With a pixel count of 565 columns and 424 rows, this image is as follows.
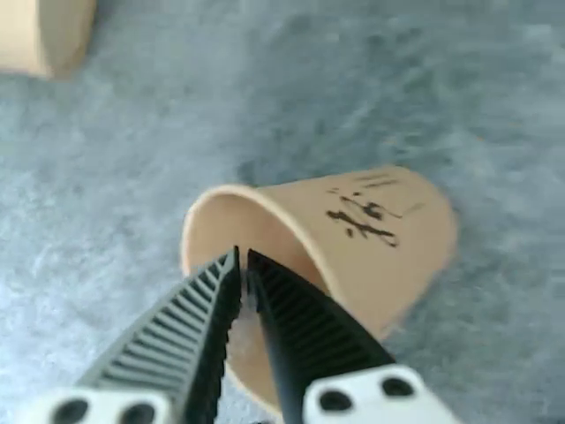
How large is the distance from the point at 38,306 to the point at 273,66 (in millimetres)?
164

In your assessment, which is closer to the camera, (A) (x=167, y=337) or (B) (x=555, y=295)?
(A) (x=167, y=337)

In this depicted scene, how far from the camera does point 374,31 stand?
6.17 inches

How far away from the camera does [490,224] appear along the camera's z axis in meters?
0.184

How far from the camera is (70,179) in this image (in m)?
0.182

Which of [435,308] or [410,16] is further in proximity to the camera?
[435,308]

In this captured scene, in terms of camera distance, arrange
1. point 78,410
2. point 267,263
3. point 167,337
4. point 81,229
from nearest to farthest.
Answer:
point 78,410 < point 167,337 < point 267,263 < point 81,229

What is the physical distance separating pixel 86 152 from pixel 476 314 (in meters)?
0.200

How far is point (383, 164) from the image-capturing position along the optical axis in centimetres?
17.3

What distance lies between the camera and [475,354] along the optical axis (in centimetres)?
20.7

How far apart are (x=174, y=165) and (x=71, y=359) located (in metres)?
0.123

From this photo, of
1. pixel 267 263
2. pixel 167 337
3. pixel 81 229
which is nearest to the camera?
pixel 167 337

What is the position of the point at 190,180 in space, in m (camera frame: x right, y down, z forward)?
(-0.037, -0.012, 0.179)

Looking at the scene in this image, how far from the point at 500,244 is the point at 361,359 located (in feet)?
0.446

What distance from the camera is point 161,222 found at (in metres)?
0.186

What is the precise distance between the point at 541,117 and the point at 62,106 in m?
0.202

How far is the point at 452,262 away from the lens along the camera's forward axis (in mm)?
190

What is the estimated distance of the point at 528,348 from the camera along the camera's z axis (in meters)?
0.206

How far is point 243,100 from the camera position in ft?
0.550

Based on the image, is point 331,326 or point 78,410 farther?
point 331,326

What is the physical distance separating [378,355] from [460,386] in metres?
0.161

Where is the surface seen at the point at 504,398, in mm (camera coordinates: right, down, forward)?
(124, 102, 216)

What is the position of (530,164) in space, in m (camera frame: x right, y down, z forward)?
(0.111, -0.019, 0.174)
